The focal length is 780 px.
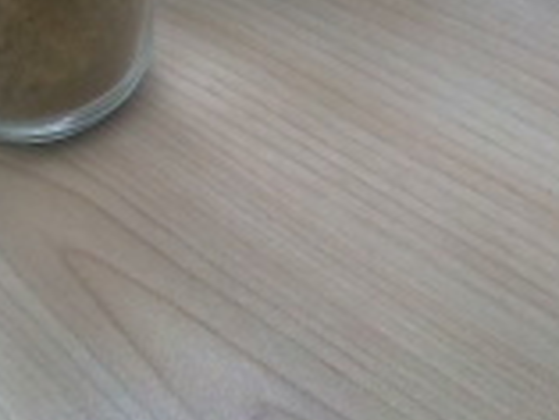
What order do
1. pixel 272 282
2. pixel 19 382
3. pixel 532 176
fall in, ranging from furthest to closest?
pixel 532 176 > pixel 272 282 > pixel 19 382

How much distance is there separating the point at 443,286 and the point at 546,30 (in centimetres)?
9.9

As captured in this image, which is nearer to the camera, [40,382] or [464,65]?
[40,382]

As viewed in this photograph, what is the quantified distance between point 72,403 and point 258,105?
0.294 ft

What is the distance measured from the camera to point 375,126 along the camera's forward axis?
196 millimetres

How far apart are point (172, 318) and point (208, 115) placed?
0.192 feet

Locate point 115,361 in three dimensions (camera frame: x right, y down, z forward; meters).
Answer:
(-0.031, 0.029, 0.147)

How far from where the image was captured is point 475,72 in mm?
213

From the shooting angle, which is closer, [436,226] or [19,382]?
[19,382]

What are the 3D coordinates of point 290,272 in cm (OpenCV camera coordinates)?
(0.2, 1.3, 16.5)

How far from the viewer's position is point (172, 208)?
0.17 metres

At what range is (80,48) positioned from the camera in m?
0.16

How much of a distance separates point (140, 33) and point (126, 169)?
0.03 meters

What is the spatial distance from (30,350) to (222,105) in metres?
0.08

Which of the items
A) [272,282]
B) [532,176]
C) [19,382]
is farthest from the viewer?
[532,176]

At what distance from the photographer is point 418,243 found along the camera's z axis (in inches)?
6.86

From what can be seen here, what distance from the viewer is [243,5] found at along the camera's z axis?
0.22 m

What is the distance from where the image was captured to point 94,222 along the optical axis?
167 millimetres

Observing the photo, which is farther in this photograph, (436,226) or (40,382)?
(436,226)

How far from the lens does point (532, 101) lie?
20.8cm

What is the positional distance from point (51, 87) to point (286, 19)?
0.264ft

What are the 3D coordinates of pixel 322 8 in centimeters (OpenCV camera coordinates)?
(1.2, -5.8, 22.4)

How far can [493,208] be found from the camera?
0.601 feet
